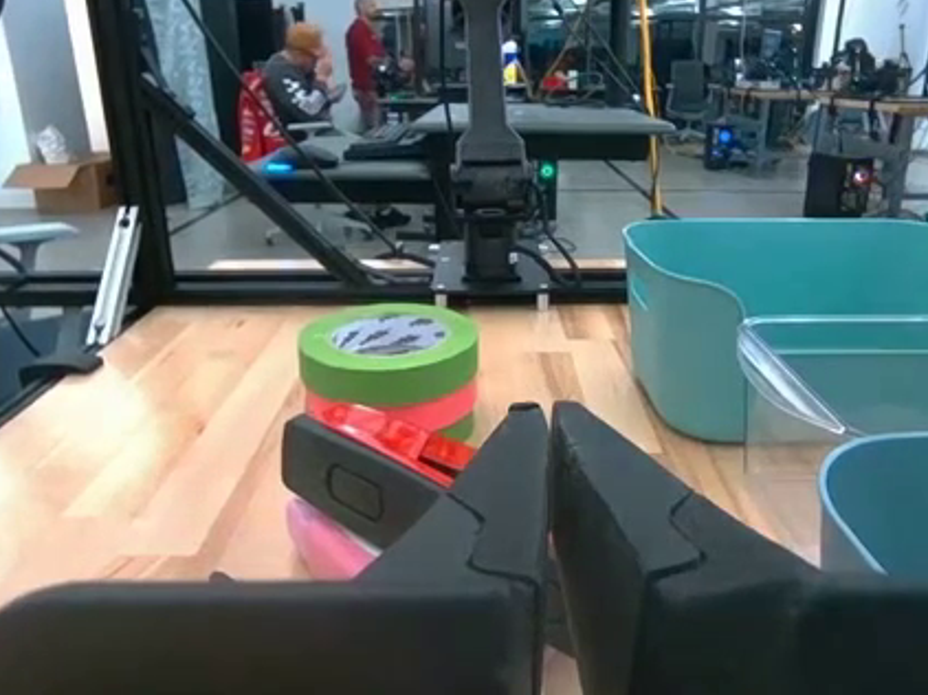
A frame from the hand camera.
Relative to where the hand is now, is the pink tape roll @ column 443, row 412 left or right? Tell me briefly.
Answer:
Hmm, left.
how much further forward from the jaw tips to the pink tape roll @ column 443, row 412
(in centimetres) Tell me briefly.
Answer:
32.0 cm more.
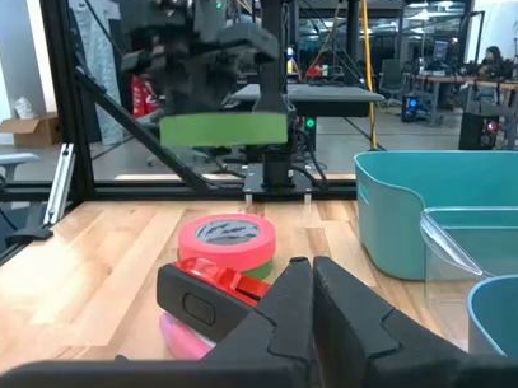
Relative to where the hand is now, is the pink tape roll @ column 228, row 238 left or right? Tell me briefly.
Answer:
Hmm, left.
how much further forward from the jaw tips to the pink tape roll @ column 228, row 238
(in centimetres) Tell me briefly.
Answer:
35.1 cm more.
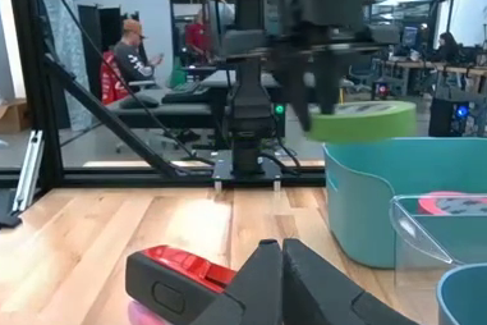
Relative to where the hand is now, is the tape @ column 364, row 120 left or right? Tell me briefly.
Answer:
Hmm, right.
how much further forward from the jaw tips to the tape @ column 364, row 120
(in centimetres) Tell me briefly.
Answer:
31.1 cm more.
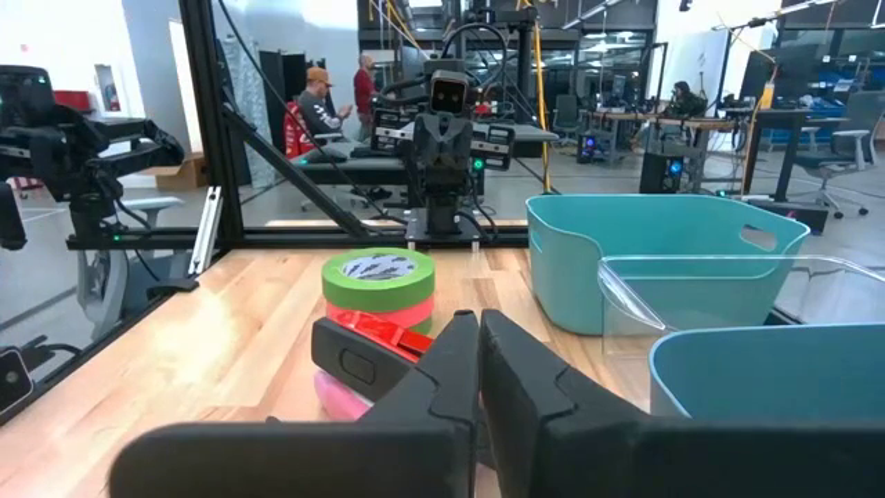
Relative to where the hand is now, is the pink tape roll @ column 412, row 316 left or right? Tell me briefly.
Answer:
Hmm, left.
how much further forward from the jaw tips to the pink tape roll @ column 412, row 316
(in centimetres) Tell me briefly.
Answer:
32.0 cm more.
